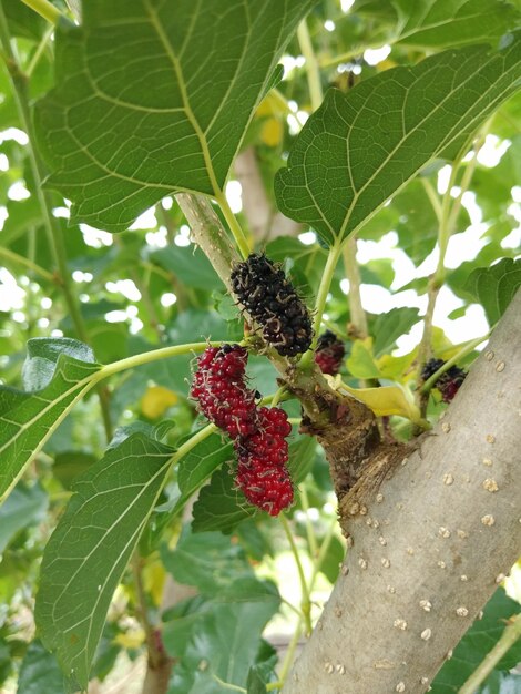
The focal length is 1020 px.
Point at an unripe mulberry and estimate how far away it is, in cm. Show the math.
Location: (266, 462)
Opposite edges: (265, 510), (266, 408)
Apparent size = √((266 - 265)² + (510 - 408)²) = 102 px
Actual size ≈ 2.6 cm
Distance = focal length · actual size / apparent size = 1020 · 2.6 / 102 = 26.0 cm
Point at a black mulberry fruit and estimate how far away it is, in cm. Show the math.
Location: (273, 304)
Opposite edges: (244, 261), (303, 351)
Apparent size = √((303 - 244)² + (351 - 261)²) = 108 px
Actual size ≈ 2.6 cm
Distance = focal length · actual size / apparent size = 1020 · 2.6 / 108 = 24.6 cm
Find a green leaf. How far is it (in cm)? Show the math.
Location: (95, 549)
Opposite edges: (58, 657), (140, 434)
Apparent size = √((140 - 58)² + (657 - 434)²) = 238 px
Actual size ≈ 6.3 cm
Distance = focal length · actual size / apparent size = 1020 · 6.3 / 238 = 27.0 cm
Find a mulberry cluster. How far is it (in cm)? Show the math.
Location: (246, 427)
Opposite edges: (208, 347), (282, 509)
Apparent size = √((282 - 208)² + (509 - 347)²) = 178 px
Actual size ≈ 4.4 cm
Distance = focal length · actual size / apparent size = 1020 · 4.4 / 178 = 25.2 cm
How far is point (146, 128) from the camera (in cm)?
21.9
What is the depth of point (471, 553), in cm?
23.9
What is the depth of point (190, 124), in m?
0.222
